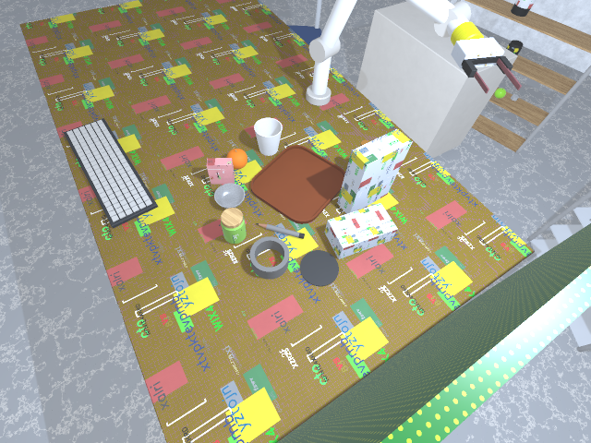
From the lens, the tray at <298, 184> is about 39.9 in away.
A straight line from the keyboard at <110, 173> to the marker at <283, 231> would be 21.7 in long.
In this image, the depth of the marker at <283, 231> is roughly 35.7 in.
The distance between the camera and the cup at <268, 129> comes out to 41.9 in.
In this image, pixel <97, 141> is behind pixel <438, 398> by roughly 32.7 in.
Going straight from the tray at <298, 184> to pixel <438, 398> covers 32.9 in.
